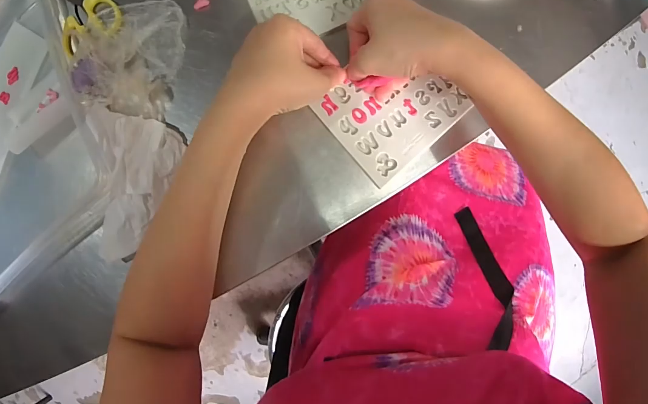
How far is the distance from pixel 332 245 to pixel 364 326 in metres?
0.139

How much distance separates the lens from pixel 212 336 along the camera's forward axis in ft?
3.616

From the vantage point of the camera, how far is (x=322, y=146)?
31.5 cm

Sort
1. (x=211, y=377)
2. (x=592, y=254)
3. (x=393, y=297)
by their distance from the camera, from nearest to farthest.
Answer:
(x=592, y=254), (x=393, y=297), (x=211, y=377)

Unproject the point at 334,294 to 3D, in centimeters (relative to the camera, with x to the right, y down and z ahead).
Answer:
(1.2, 10.9, 42.8)

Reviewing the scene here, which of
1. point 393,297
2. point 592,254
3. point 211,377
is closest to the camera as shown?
point 592,254

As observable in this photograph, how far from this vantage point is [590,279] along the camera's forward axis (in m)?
0.239

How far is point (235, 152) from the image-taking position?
0.257 metres

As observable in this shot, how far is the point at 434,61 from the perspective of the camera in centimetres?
22.6

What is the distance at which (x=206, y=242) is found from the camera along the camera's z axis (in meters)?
0.266

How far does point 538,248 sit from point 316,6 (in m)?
0.416

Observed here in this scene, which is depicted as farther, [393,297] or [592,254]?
[393,297]

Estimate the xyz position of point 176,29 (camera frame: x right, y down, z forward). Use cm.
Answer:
(-14.4, -16.0, 31.0)

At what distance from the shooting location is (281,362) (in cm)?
48.9

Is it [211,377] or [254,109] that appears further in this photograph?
[211,377]

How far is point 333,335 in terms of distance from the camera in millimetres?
375

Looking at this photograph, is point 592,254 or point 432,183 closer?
point 592,254

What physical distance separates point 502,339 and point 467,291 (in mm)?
113

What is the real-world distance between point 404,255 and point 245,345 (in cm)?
85.8

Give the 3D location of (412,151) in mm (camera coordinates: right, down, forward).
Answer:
(76, -43, 312)

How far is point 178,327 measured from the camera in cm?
25.7

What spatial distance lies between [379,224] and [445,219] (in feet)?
0.353

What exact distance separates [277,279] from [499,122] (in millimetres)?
954
